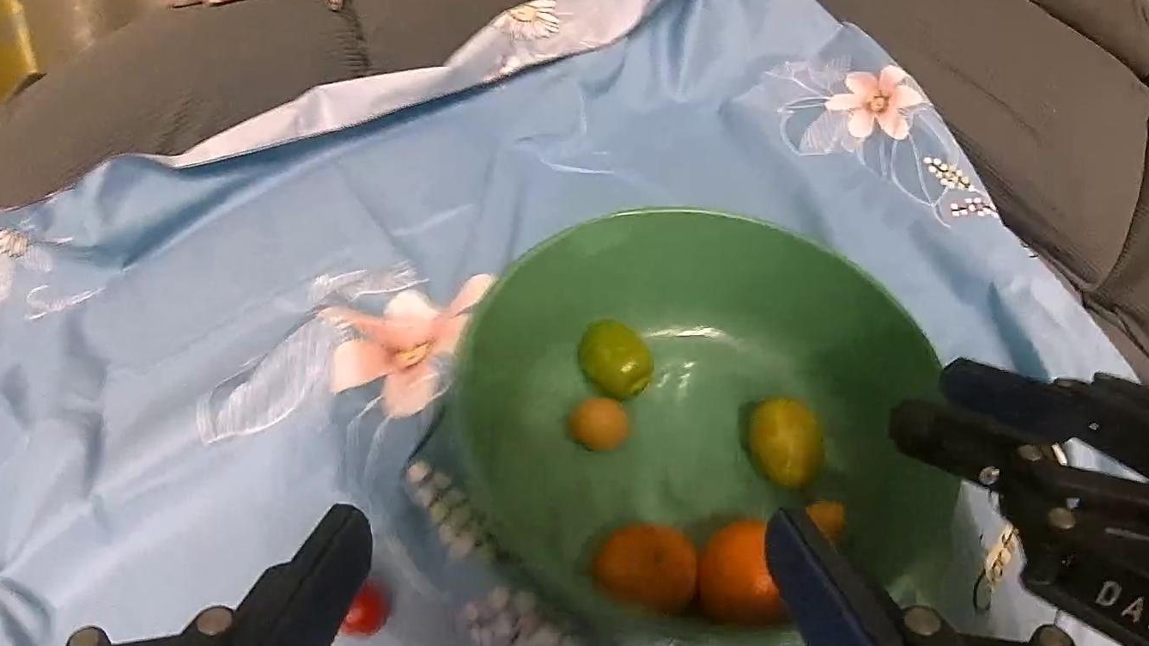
> Does the small orange fruit near (597, 423) surpass 49 mm in width? Yes or no?
No
> Is the blue flowered cloth or is the green fruit near (614, 358) the farther one from the camera?
The blue flowered cloth
> how far is the green bowl near (874, 322) from the yellow-green fruit near (786, 442) in real life
Roughly is fine.
Approx. 77 mm
